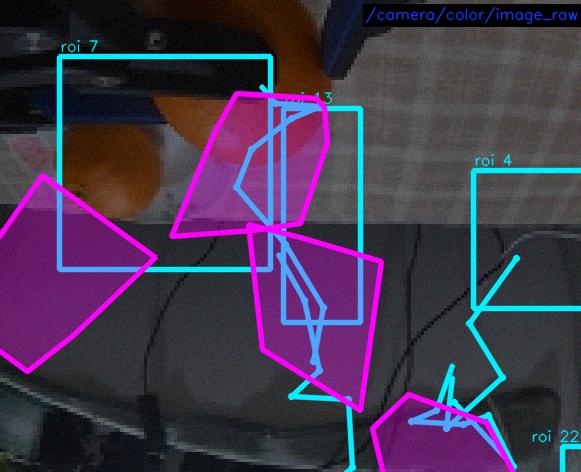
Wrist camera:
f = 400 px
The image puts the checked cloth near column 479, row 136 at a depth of 23 centimeters.
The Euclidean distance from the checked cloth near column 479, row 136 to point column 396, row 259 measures 27 centimeters.
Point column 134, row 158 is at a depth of 22 centimeters.
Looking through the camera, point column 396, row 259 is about 48 centimeters away.
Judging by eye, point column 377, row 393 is 40 centimeters from the camera.
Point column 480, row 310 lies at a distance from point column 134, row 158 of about 41 centimeters.
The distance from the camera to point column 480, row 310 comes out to 43 centimeters.
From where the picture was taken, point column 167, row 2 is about 10 centimeters away.
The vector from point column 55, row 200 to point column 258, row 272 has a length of 25 centimeters.
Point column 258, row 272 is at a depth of 49 centimeters.
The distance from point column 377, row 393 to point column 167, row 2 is 40 centimeters.
